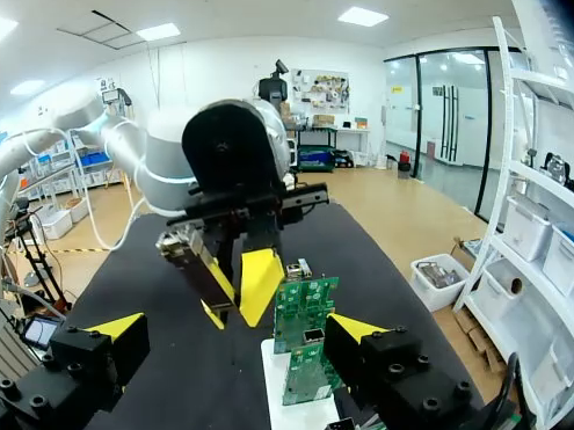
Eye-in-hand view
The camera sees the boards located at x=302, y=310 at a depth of 0.249 m.
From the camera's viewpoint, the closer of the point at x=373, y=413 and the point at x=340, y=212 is the point at x=373, y=413.
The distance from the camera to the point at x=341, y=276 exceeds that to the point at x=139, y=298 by 0.090 m.
